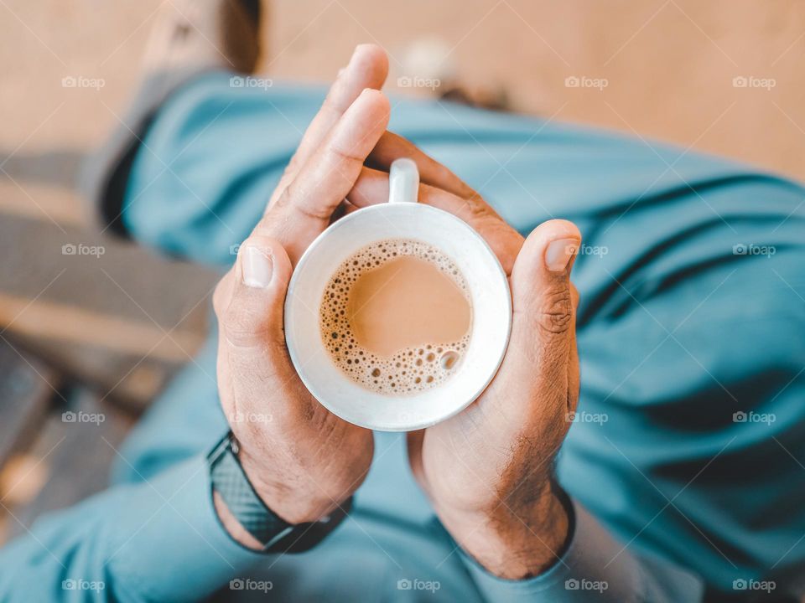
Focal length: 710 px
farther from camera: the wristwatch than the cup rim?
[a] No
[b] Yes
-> b
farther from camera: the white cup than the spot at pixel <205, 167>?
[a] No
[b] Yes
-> a
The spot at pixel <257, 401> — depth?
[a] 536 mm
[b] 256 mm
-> b
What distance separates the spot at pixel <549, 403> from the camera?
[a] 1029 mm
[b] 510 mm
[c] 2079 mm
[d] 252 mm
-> d
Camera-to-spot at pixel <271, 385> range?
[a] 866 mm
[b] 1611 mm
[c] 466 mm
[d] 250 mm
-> d
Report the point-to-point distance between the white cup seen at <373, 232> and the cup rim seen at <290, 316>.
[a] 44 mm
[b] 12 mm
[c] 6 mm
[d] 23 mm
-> a
